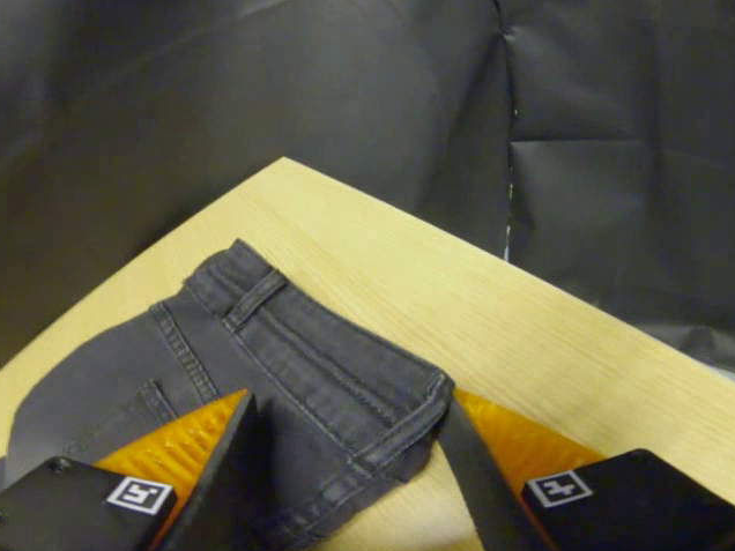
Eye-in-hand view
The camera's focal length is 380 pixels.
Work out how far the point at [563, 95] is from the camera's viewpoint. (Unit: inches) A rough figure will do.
17 inches, roughly.
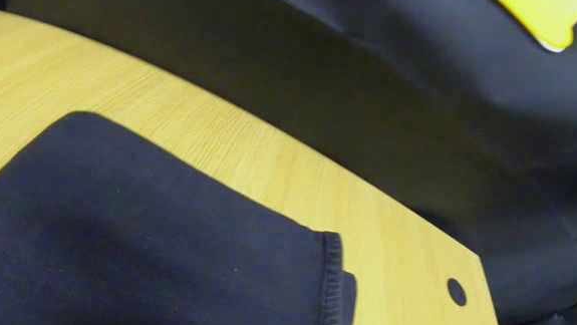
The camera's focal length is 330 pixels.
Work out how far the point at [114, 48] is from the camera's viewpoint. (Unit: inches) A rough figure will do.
12 inches, roughly.
